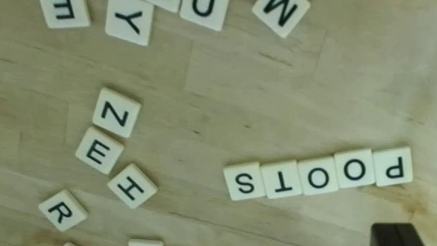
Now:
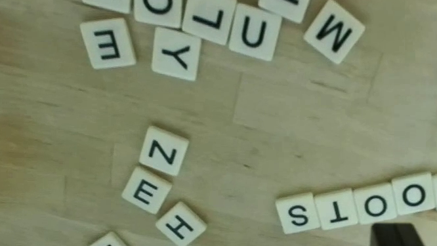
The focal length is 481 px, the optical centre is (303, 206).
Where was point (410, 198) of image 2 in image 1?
[351, 172]
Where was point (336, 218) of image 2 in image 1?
[281, 187]
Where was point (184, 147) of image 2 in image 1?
[136, 111]
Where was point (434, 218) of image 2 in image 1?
[373, 193]
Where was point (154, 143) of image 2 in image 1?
[107, 104]
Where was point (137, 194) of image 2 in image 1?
[90, 154]
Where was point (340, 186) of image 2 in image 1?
[286, 157]
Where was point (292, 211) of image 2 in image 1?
[239, 179]
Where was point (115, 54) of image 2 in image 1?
[69, 14]
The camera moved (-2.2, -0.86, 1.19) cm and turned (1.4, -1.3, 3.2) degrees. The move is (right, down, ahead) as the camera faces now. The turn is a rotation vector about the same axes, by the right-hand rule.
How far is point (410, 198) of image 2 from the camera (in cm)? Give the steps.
In image 1: (351, 172)
Lens distortion: small
Corrected for the turn = (351, 172) rotated by (-1.4, 1.3, -3.2) degrees = (360, 181)
Parallax in x = 360 − 410 = -50 px
Pixels from centre = 360 − 303 = 57 px
Depth = (focal length × move right − pixels from centre × move ahead) / parallax = (481 × (-2.2) − 57 × 1.19) / (-50) = (-1058.2 − 67.83) / (-50) = -1126.03 / (-50) = 22.5 cm
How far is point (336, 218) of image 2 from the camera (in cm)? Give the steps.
In image 1: (281, 187)
Lens distortion: small
Corrected for the turn = (281, 187) rotated by (-1.4, 1.3, -3.2) degrees = (291, 200)
Parallax in x = 291 − 336 = -45 px
Pixels from centre = 291 − 303 = -12 px
Depth = (focal length × move right − pixels from centre × move ahead) / parallax = (481 × (-2.2) − (-12) × 1.19) / (-45) = (-1058.2 − (-14.28)) / (-45) = -1043.92 / (-45) = 23.2 cm
